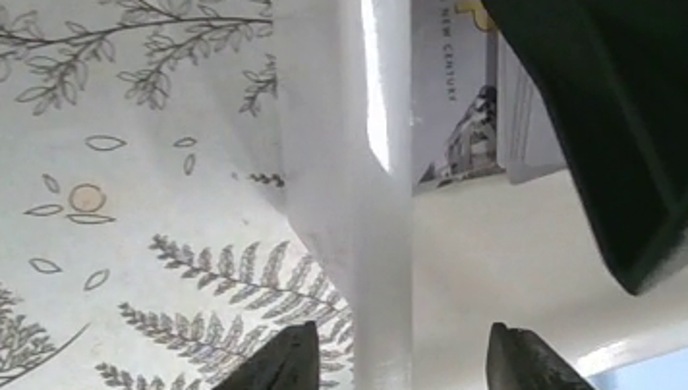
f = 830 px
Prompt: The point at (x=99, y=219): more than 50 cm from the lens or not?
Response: no

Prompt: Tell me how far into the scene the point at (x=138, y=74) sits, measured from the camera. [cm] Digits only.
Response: 19.3

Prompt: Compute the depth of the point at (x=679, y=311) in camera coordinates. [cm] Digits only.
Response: 19.9

